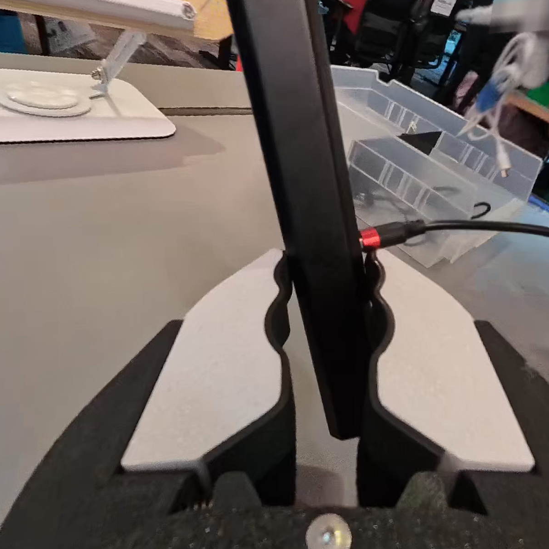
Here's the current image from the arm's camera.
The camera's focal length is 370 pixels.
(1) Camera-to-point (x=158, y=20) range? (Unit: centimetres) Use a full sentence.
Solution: From where the picture was taken, point (x=158, y=20) is about 35.4 cm away.
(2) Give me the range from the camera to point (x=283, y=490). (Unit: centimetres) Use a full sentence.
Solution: The camera sees point (x=283, y=490) at a depth of 18.9 cm.
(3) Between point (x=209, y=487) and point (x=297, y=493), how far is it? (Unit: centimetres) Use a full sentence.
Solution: Point (x=297, y=493) and point (x=209, y=487) are 14.9 cm apart.
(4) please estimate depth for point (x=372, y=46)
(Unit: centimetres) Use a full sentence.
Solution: The distance from the camera to point (x=372, y=46) is 271.7 cm.
